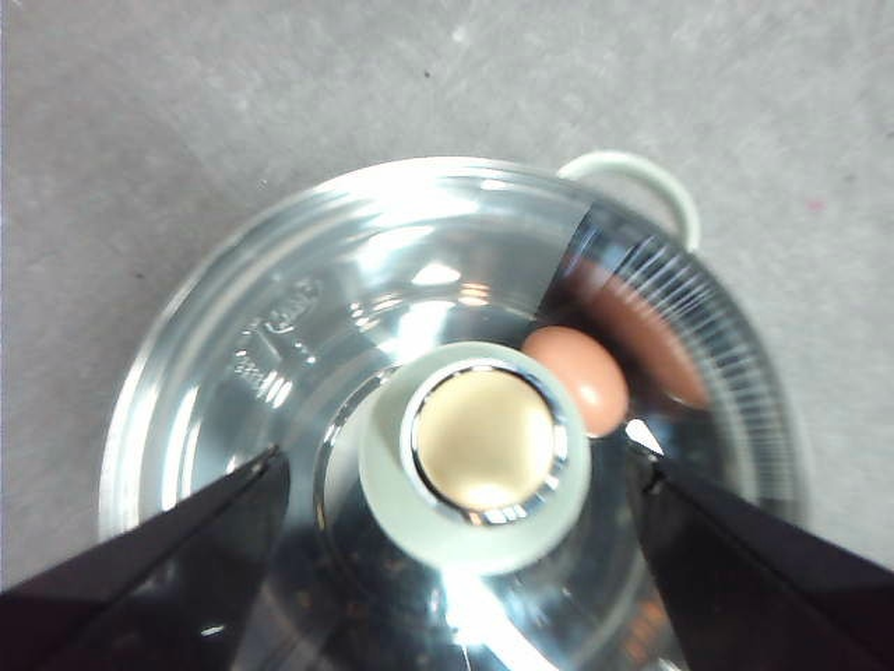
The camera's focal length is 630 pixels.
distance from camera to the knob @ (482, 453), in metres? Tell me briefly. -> The z-distance from the camera to the knob @ (482, 453) is 0.173 metres.
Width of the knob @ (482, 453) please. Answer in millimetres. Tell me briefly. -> In reality, the knob @ (482, 453) is 39 millimetres wide.
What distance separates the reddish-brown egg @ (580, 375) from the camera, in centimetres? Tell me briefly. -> In camera coordinates, the reddish-brown egg @ (580, 375) has a depth of 29.0 centimetres.
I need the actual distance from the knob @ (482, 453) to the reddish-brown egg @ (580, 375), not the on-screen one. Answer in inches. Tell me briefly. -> Going straight from the knob @ (482, 453) to the reddish-brown egg @ (580, 375) covers 5.0 inches.
